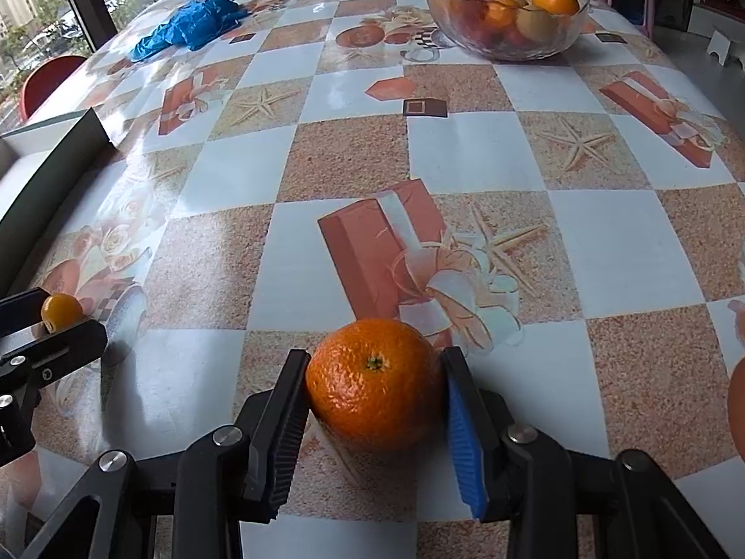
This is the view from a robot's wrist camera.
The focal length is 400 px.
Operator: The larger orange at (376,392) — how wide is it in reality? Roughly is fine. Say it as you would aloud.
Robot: four centimetres
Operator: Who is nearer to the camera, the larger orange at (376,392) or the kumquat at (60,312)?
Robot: the larger orange
